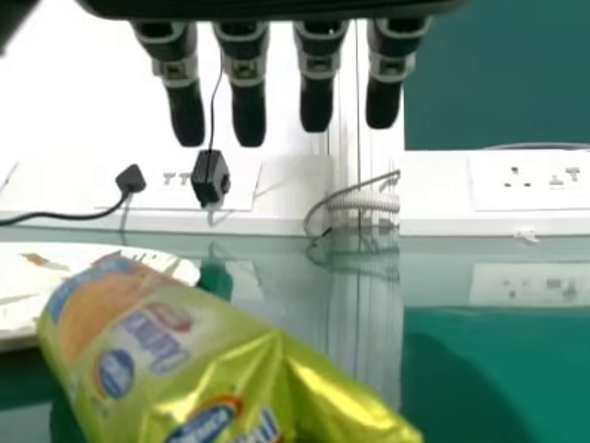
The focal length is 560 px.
Query: Is it the spot at (x=473, y=254) or the spot at (x=514, y=70) that's farther from the camera?
Result: spot at (x=514, y=70)
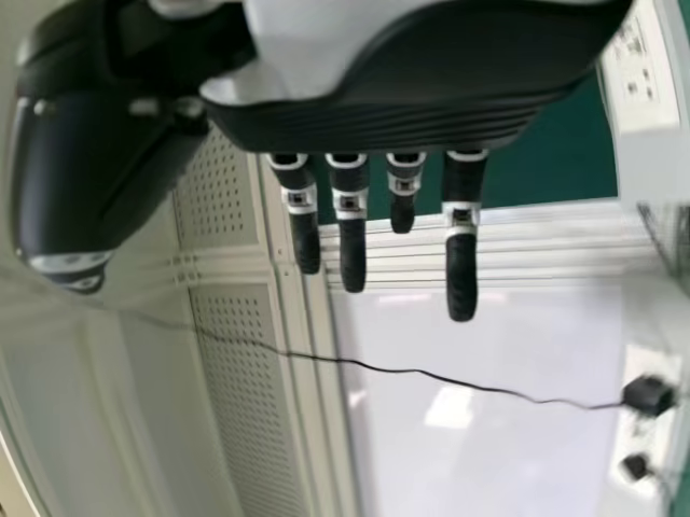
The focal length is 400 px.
Query: Is it the spot at (x=113, y=296) or the spot at (x=604, y=274) that's farther from the camera?
Result: spot at (x=113, y=296)
